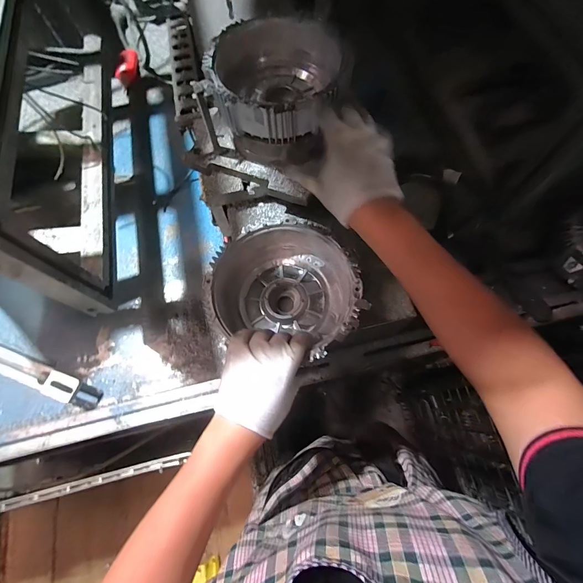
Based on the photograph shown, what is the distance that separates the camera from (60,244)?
0.543 m

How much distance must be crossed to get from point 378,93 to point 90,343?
0.894m

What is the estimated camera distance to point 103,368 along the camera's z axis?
0.608 m

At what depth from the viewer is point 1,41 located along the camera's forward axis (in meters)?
0.406

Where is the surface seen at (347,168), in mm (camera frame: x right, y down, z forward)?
(59, -130, 326)

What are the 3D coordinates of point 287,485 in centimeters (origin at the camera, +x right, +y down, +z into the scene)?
(-0.7, 31.1, 49.3)

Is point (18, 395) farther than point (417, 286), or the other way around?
point (18, 395)

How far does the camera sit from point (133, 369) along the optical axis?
0.607 m

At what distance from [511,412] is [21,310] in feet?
2.766

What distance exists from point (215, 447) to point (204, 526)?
0.079 metres

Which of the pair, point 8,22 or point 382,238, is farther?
point 8,22

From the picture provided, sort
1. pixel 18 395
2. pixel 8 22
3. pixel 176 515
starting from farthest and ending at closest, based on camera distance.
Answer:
pixel 18 395, pixel 8 22, pixel 176 515

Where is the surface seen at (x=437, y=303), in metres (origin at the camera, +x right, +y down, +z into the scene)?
(0.153, 0.012, 0.323)

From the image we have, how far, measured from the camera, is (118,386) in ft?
1.950

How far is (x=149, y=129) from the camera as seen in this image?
827 mm

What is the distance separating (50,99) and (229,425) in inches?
42.13

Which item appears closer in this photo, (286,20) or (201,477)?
(201,477)

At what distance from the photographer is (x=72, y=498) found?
3.560ft

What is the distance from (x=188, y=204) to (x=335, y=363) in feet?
1.636

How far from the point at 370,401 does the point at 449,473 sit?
354 millimetres

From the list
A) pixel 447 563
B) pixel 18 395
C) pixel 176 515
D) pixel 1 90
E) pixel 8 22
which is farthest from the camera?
pixel 18 395

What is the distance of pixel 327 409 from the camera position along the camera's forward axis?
1.245 meters

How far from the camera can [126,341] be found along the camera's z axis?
62.5 centimetres
